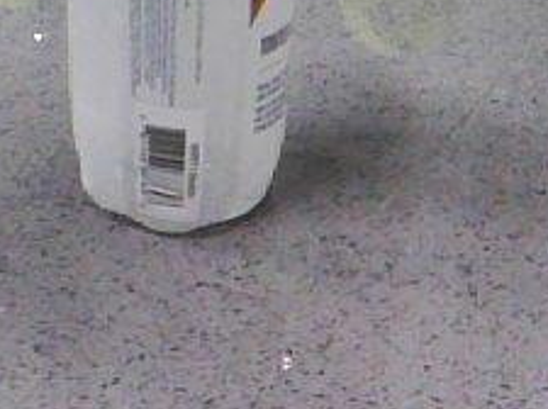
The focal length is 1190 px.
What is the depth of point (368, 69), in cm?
49.6
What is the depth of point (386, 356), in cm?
34.8
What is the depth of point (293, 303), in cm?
36.7
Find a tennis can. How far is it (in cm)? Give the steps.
Location: (176, 10)
Endpoints: (66, 19), (291, 19)
Size in the image = 291 - 66 = 225 px
True size ≈ 6.2 cm
Distance = focal length × true size / size in the image = 1190 × 6.2 / 225 = 32.8 cm
